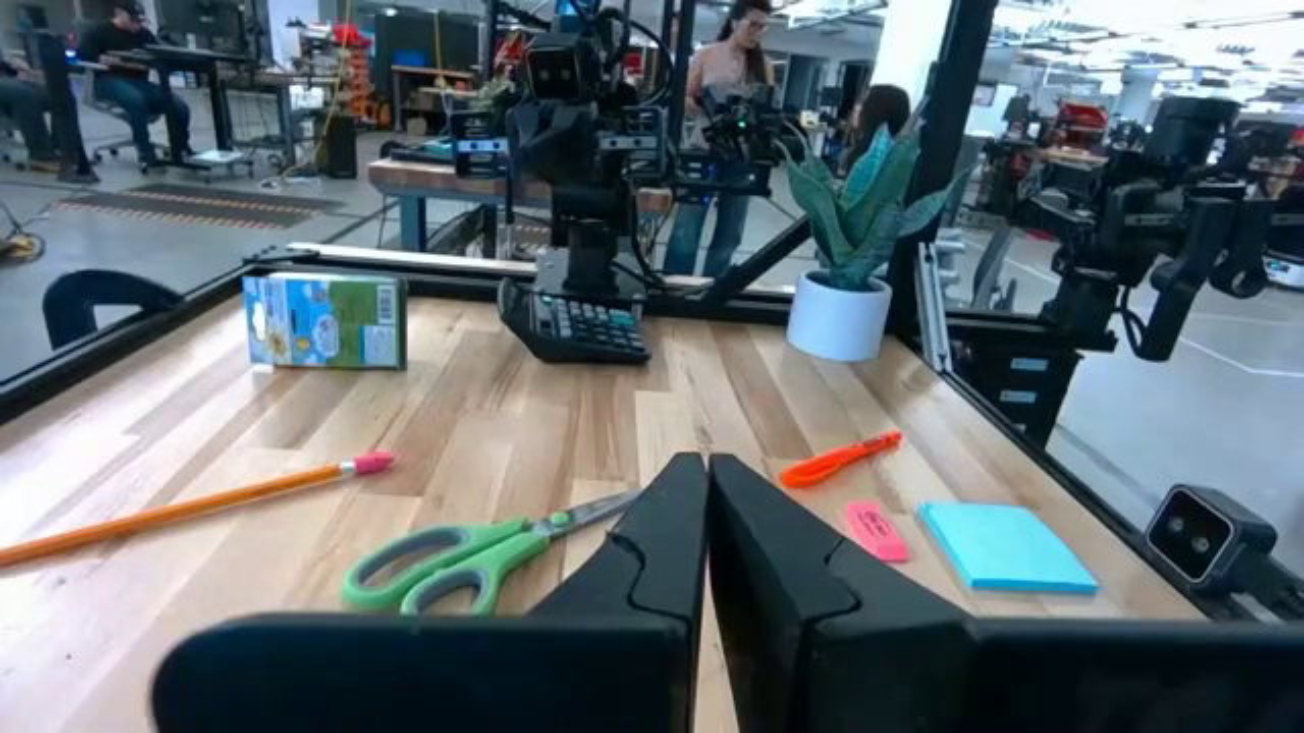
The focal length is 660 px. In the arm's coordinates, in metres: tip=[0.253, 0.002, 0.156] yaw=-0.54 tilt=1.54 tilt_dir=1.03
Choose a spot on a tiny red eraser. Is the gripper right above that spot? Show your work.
Tiny red eraser: at (862, 512)
Where the gripper would land: below the image
Error right in the image ≈ 0.139 m
Error up in the image ≈ 0.271 m
Image right, in the arm's axes = (cos(yaw), sin(yaw)) = (cos(-0.54), sin(-0.54)) = (0.858, -0.514)
Image up, in the arm's axes = (-sin(yaw), cos(yaw)) = (0.514, 0.858)
Move = error right * image right + error up * image up = 0.139 * (0.858, -0.514) + 0.271 * (0.514, 0.858) = (0.259, 0.161) m
Goal = tip + move = (0.253, 0.002) + (0.259, 0.161) = (0.512, 0.163) m
Length of the move = sqrt(0.259^2 + 0.161^2) = 0.305 m
Lined up (within 0.02 m)? 0.305 >= 0.02, so no
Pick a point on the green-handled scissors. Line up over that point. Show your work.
Green-handled scissors: at (473, 552)
Where the gripper would land: below the image
Error right in the image ≈ -0.092 m
Error up in the image ≈ 0.191 m
Image right, in the arm's axes = (cos(yaw), sin(yaw)) = (cos(-0.54), sin(-0.54)) = (0.858, -0.514)
Image up, in the arm's axes = (-sin(yaw), cos(yaw)) = (0.514, 0.858)
Move = error right * image right + error up * image up = -0.092 * (0.858, -0.514) + 0.191 * (0.514, 0.858) = (0.019, 0.211) m
Goal = tip + move = (0.253, 0.002) + (0.019, 0.211) = (0.272, 0.213) m
Length of the move = sqrt(0.019^2 + 0.211^2) = 0.212 m
Lined up to begin with (within 0.02 m)? 0.212 >= 0.02, so no
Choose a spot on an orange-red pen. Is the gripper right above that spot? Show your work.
Orange-red pen: at (807, 471)
Where the gripper would land: below the image
Error right in the image ≈ 0.110 m
Error up in the image ≈ 0.309 m
Image right, in the arm's axes = (cos(yaw), sin(yaw)) = (cos(-0.54), sin(-0.54)) = (0.858, -0.514)
Image up, in the arm's axes = (-sin(yaw), cos(yaw)) = (0.514, 0.858)
Move = error right * image right + error up * image up = 0.110 * (0.858, -0.514) + 0.309 * (0.514, 0.858) = (0.253, 0.209) m
Goal = tip + move = (0.253, 0.002) + (0.253, 0.209) = (0.506, 0.211) m
Length of the move = sqrt(0.253^2 + 0.209^2) = 0.328 m
Lined up (within 0.02 m)? 0.328 >= 0.02, so no
